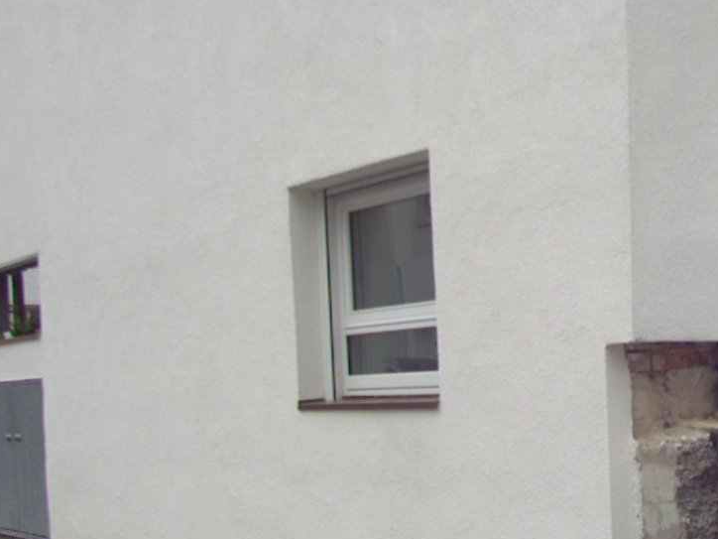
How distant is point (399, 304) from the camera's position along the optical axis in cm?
509

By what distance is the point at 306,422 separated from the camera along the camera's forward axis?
17.1ft

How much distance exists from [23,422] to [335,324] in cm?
385

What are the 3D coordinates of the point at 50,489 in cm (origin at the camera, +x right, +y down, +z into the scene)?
(-224, 161, 788)

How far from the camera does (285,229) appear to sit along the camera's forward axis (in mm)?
5431

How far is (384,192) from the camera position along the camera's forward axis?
205 inches

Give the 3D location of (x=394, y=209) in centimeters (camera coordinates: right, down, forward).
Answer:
(23, -34, 594)

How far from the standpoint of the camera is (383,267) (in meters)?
5.75

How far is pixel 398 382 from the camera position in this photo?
5.04m

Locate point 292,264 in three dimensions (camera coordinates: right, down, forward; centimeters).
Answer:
(-33, -2, 543)

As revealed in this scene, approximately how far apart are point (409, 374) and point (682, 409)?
7.24 ft

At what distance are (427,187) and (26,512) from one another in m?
5.00

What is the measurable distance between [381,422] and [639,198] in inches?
69.3

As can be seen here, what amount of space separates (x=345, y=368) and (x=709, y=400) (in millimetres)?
2199

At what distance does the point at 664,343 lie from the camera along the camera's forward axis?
378 cm

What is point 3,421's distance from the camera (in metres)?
8.71

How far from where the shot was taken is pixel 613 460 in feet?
11.8
